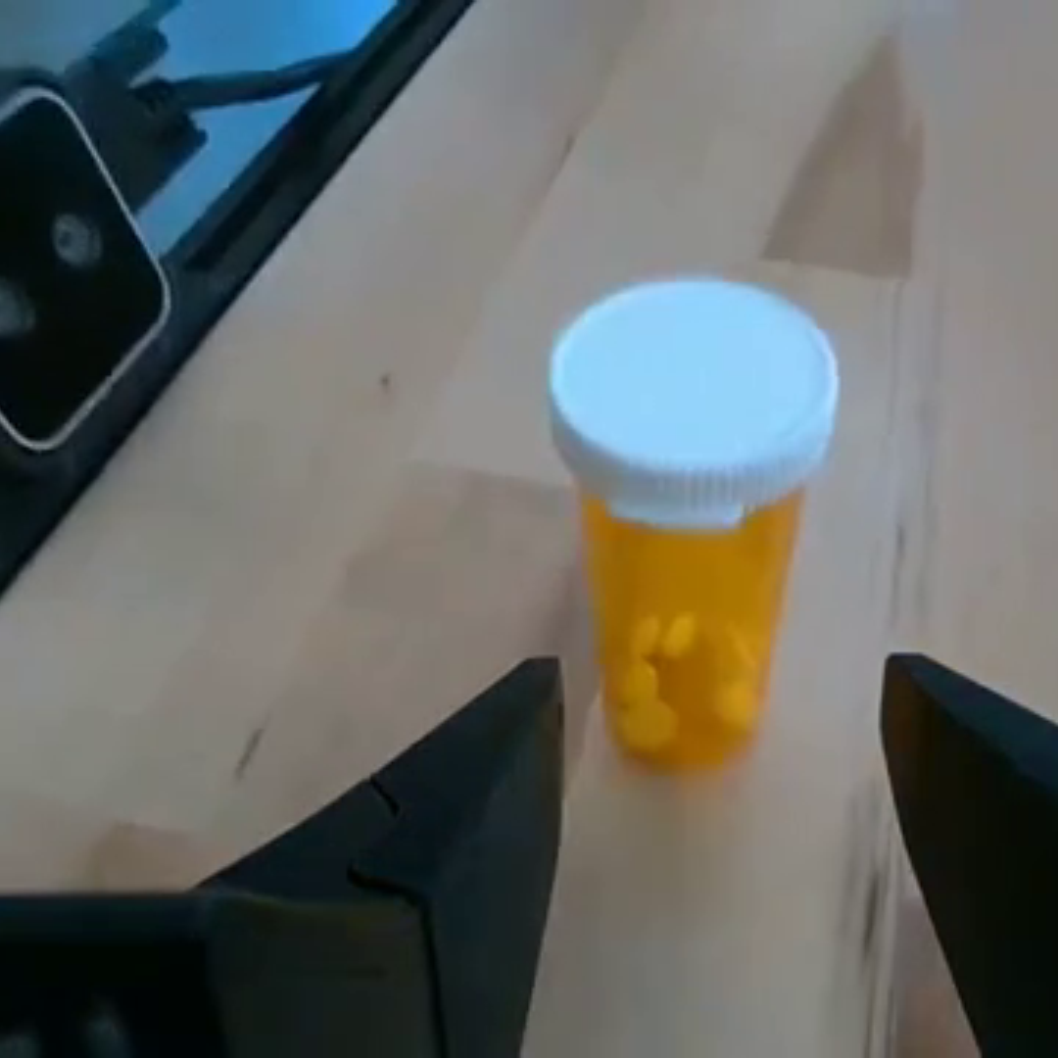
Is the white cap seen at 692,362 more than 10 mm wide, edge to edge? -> Yes
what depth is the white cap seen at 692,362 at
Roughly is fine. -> It's roughly 3 in from the lens.
